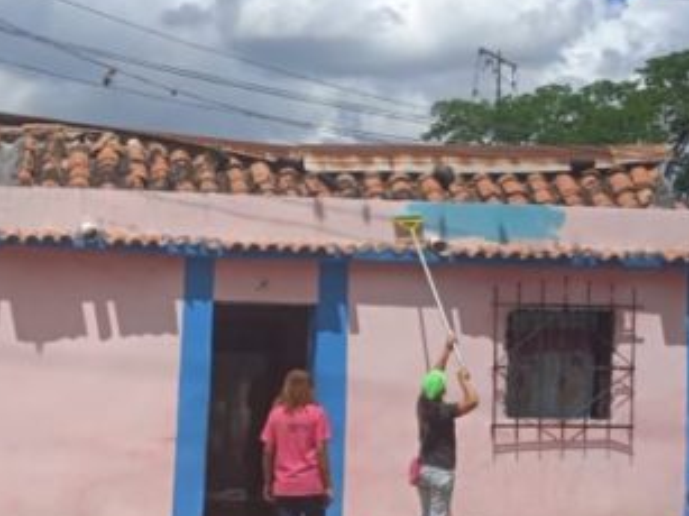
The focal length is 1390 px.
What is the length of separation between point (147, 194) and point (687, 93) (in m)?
27.0

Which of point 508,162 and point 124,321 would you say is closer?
point 124,321

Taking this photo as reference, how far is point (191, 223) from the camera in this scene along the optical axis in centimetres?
1110

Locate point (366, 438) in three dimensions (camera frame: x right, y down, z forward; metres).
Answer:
(0.18, 1.46, 11.29)

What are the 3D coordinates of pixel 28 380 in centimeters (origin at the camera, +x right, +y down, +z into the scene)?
(-250, 96, 1080)

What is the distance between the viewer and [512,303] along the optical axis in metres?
11.7

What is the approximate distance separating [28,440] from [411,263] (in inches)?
134

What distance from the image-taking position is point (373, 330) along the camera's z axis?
11378 mm

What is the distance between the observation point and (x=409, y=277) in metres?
11.5

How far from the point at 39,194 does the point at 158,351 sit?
5.11 feet

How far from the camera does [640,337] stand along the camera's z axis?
39.1 feet

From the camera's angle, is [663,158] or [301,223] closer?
[301,223]

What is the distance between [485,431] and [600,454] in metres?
1.00

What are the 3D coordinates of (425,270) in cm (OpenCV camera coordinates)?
(63, 10, 1118)

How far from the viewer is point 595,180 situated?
12.9 m

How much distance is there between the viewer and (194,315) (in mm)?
11054

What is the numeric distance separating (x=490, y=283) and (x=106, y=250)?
10.4ft

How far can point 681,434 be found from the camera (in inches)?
470

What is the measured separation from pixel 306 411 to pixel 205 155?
13.8ft

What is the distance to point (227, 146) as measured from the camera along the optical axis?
13.2m
